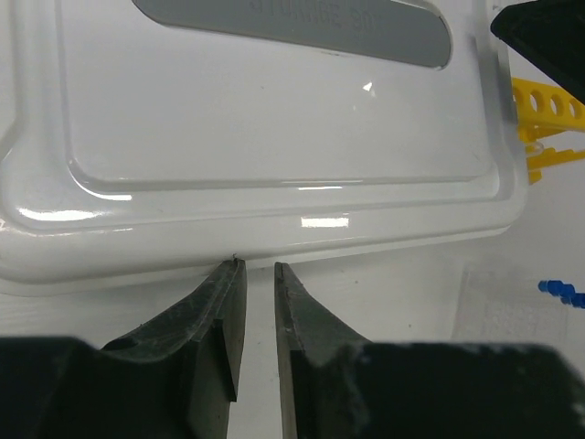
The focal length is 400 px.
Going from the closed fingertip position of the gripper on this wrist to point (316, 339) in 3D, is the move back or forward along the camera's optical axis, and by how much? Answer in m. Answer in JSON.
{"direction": "back", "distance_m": 0.073}

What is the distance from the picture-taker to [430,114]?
0.691 ft

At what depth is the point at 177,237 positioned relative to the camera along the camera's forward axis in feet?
0.457

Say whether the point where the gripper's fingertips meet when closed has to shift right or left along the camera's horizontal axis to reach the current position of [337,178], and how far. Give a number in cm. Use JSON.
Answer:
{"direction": "right", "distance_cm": 3.3}

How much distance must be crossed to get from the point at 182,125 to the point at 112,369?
0.396 ft

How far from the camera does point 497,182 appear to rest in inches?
9.08

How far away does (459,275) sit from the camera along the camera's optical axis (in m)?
0.433

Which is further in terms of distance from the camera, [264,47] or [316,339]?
[264,47]

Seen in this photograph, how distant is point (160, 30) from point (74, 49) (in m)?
0.032

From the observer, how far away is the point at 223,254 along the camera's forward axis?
0.147m

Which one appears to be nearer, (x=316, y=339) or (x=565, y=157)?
(x=316, y=339)

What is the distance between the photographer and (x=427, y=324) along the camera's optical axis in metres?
0.402

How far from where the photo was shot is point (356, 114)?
18.8 cm

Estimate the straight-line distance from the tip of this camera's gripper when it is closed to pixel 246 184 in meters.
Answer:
0.034

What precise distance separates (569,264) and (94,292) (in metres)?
0.566

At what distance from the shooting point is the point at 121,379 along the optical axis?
1.69 inches

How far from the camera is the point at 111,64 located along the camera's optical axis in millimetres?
138

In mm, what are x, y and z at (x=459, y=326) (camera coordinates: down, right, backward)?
(113, 174, -423)

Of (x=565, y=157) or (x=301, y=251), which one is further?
(x=565, y=157)

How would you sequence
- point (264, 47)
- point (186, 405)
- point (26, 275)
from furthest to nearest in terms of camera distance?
point (264, 47) > point (26, 275) > point (186, 405)

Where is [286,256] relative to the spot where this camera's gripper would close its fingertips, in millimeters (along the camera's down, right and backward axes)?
(-3, 10, -12)

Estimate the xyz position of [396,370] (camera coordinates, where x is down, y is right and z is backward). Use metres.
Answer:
(0.012, 0.008, -0.032)

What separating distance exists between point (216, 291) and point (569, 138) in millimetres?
634

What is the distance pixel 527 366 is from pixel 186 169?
132 millimetres

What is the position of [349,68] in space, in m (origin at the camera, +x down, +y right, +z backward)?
(-0.072, 0.027, -0.190)

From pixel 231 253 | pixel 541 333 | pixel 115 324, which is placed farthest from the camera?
pixel 541 333

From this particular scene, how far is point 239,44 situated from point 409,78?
93 mm
